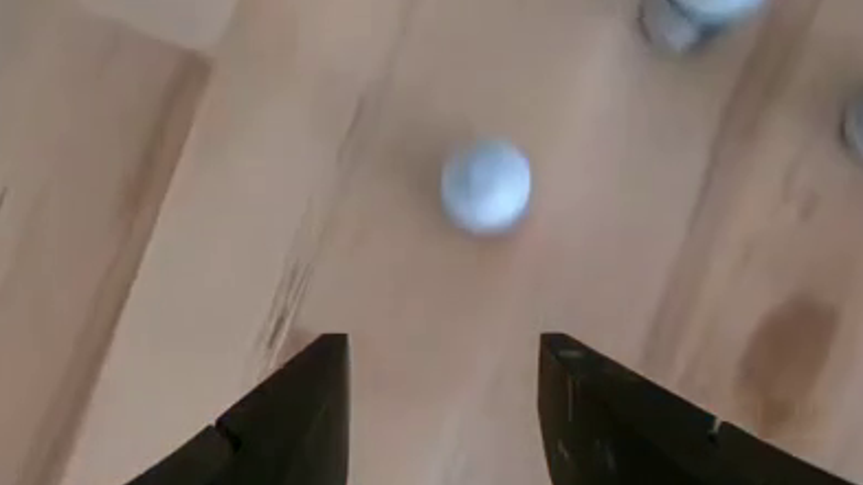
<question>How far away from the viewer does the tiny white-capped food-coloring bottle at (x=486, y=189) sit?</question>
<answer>Close to 13 centimetres.</answer>
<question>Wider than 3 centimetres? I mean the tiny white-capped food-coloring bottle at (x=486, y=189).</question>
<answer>No.</answer>
